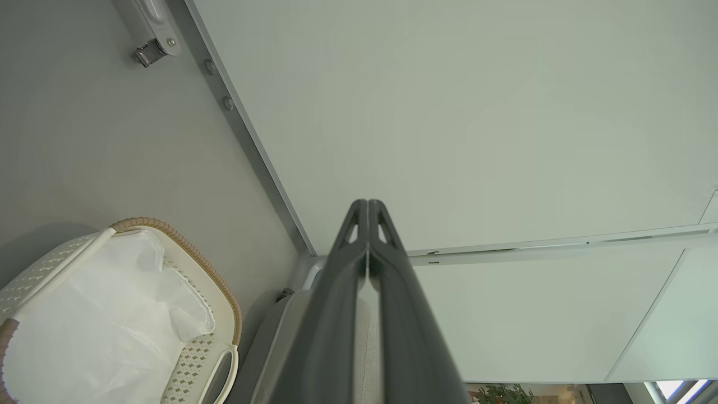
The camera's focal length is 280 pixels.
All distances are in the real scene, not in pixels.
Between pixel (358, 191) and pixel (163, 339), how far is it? Approximately 52.5 cm.
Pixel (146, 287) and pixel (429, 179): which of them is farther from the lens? Pixel (429, 179).
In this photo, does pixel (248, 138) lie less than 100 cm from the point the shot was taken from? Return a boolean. True
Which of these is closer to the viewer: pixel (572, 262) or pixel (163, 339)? Pixel (163, 339).
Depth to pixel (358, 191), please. Approximately 77.1 cm.
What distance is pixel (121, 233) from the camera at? Approximately 34.7 cm.
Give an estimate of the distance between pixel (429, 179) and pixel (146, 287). Approximately 62.8 cm.
